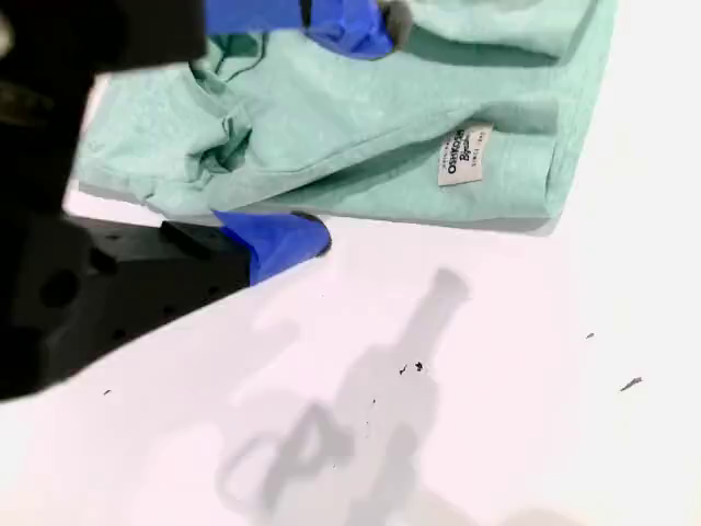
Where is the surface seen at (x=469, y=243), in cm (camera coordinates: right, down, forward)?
(3.6, -0.4, 18.1)

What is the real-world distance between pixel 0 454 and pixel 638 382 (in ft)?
1.26

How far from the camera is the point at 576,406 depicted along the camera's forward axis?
154 millimetres

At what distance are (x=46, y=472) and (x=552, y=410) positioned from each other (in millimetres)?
302

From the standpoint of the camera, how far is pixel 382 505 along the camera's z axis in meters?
0.18

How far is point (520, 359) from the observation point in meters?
0.16

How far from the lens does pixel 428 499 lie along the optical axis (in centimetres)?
17.1

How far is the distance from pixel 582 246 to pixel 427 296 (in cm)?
5.9

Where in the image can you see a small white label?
(464, 157)

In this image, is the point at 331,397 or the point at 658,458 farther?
the point at 331,397

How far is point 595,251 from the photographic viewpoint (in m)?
0.16

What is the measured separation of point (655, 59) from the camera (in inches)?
6.47

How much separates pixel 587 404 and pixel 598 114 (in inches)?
4.28

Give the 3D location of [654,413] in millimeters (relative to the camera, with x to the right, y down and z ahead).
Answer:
(83, 53, 144)

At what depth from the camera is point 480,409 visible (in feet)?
0.55

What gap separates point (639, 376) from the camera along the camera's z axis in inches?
5.82
